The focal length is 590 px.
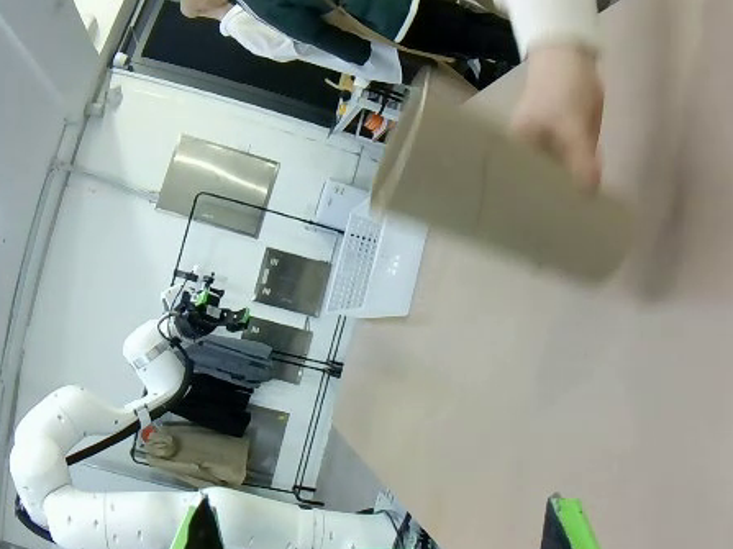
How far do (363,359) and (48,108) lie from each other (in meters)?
3.226

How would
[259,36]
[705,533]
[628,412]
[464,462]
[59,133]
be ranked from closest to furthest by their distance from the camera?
[705,533] < [628,412] < [464,462] < [259,36] < [59,133]

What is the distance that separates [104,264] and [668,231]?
4.158m

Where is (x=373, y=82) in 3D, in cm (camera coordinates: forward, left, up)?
(304.9, -3.2, 102.0)

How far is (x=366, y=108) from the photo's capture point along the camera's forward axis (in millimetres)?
3184

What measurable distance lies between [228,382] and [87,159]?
6.350 ft

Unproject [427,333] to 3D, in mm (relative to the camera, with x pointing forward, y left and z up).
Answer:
(803, -83, -80)

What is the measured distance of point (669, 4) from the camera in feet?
1.464

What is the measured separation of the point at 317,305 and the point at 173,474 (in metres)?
1.615

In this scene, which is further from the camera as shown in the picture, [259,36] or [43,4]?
[43,4]

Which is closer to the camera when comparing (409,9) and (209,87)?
(409,9)

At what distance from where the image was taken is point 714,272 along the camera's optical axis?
0.341 m

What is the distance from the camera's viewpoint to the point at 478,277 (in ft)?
2.299

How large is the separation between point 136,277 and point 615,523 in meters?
4.111

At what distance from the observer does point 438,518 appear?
610mm

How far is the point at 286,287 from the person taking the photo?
4.343 m

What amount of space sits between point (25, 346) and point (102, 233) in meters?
1.011

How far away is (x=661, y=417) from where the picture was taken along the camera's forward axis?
351mm

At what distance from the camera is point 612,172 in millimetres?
484

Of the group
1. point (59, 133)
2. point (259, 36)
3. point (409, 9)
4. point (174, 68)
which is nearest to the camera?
point (409, 9)

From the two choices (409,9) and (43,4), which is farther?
(43,4)

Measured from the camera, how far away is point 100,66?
149.79 inches

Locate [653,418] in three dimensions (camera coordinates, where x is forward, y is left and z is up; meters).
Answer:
(0.358, -0.193, -0.093)
